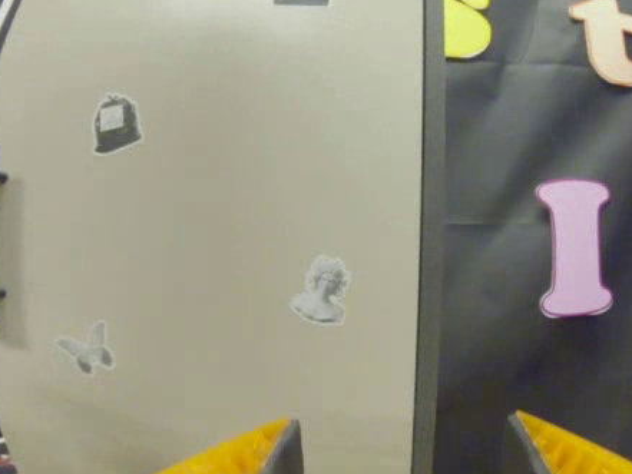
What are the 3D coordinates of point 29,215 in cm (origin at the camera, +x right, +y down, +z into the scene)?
(-21.7, -1.9, 29.9)

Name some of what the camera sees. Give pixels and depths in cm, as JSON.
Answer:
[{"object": "cabinet", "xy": [219, 222], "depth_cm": 28.3}]

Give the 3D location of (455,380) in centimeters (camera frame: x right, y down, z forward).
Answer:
(22.3, 27.0, 70.7)

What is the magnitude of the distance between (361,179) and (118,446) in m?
0.282

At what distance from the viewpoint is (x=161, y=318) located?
288 mm

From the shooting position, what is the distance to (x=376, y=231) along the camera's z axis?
0.889 ft

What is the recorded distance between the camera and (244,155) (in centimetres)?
28.2

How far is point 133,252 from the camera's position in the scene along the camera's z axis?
0.953ft

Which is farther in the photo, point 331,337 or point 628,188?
point 628,188

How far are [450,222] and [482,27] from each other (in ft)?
1.322

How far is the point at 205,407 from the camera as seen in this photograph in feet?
0.939

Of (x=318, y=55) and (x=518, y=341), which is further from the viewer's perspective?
(x=518, y=341)

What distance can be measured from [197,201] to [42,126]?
153 millimetres

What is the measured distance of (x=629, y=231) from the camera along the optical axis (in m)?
0.661

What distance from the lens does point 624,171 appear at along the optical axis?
66.3 cm

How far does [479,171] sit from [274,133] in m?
0.518

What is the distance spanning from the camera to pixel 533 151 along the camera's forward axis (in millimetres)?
693
